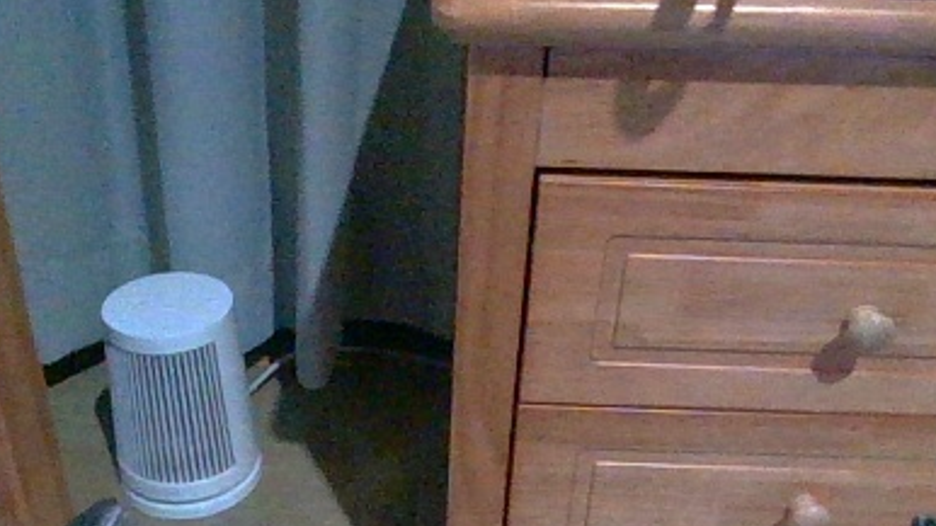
Ranking the beige handle at column 871, row 328 and the small white fan heater at column 185, row 442 by depth, the farther comes out as the small white fan heater.
To grasp the small white fan heater at column 185, row 442, the gripper must open about 0.113 m.
The maximum extent of the small white fan heater at column 185, row 442 is roughly 0.216 m.
